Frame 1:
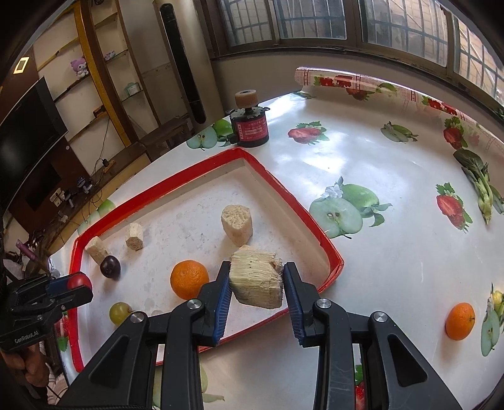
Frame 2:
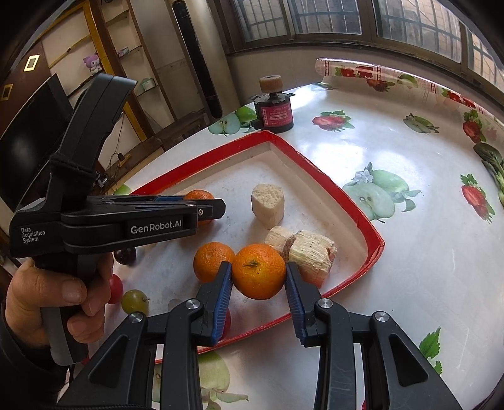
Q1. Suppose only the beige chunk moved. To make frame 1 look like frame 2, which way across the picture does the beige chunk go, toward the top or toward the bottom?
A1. toward the top

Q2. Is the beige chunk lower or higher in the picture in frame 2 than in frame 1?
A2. higher

